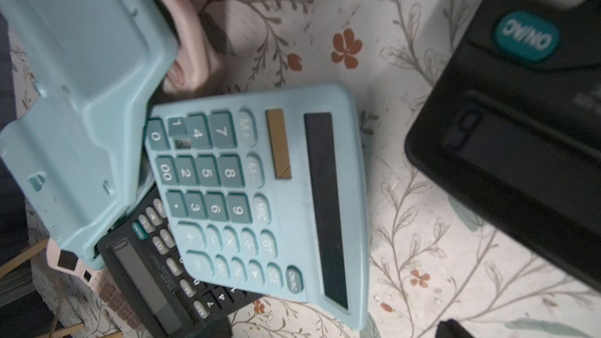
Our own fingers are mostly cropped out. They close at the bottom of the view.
The teal calculator @ [256, 159] is on the left or the right of the end effector? Reply in plain English. Answer: Left!
In the end effector frame, what up/down move lines me up with the teal calculator @ [256, 159]? Reply in plain English. Answer: Moving 4.1 cm up aligns it.
Give me the side offset to the black calculator @ [174, 303], measured from the fingertips. Reply in plain English. Answer: Roughly 15.5 cm left for the black calculator @ [174, 303].
In the approach direction, what's the distance between the fingertips and the black calculator @ [174, 303]? Reply in plain English. Answer: 10.4 cm in the pointing direction.
